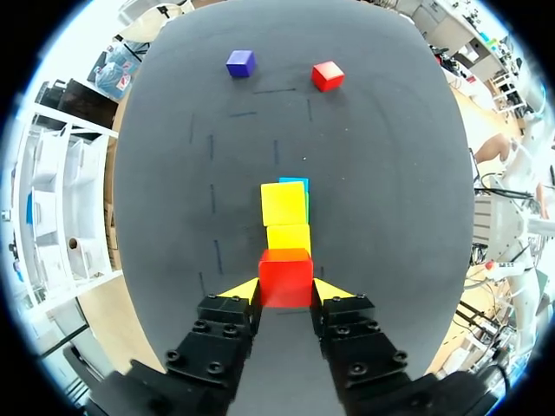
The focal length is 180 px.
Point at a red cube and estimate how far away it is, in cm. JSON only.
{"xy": [285, 276], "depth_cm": 9.8}
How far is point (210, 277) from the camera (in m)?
0.221
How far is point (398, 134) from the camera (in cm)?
21.0
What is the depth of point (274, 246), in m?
0.129
